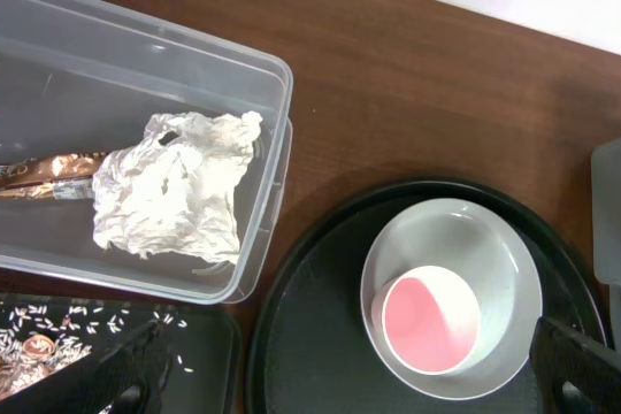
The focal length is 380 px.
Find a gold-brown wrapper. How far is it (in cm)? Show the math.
Position in the image: (52, 177)
Edges: (45, 157), (46, 197)
Size in pixels = √((46 − 45)² + (197 − 157)²) = 40 px
Real size ≈ 3.2 cm
Depth = focal length × real size / size in pixels = 380 × 3.2 / 40 = 30.4 cm
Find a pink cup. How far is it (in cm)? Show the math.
Position in the image: (426, 312)
Edges: (404, 275), (458, 371)
Size in pixels = √((458 − 404)² + (371 − 275)²) = 110 px
Real size ≈ 7.9 cm
Depth = focal length × real size / size in pixels = 380 × 7.9 / 110 = 27.3 cm
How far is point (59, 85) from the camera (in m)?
0.34
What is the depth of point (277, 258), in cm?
34.9
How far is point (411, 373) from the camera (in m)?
0.34
